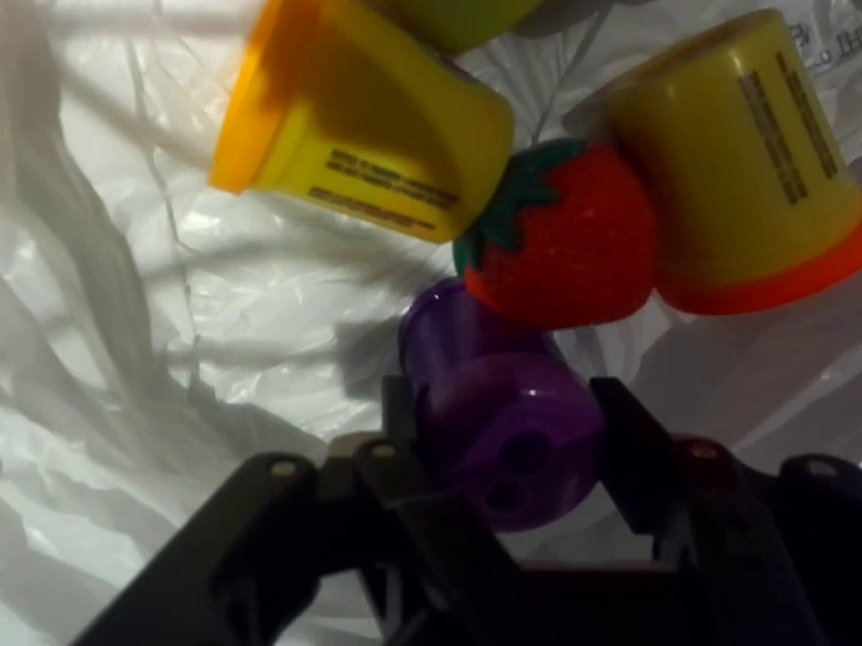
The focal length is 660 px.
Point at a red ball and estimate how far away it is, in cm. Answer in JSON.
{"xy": [578, 242], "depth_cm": 13.9}
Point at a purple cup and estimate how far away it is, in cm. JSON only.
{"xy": [515, 440], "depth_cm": 14.0}
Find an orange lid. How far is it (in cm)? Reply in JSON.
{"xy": [264, 100], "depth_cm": 12.2}
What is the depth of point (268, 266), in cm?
18.5
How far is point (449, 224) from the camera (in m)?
0.146
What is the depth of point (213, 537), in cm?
9.8
